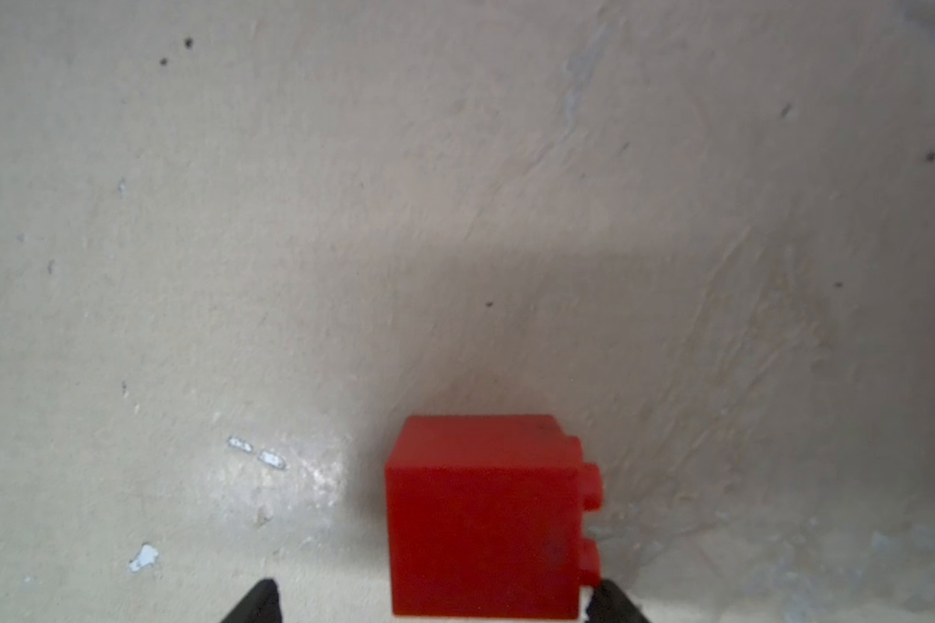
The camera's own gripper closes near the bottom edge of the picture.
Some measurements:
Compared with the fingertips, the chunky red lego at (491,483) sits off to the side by 12 mm to the right.
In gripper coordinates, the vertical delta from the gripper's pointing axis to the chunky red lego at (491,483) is 30 mm up.
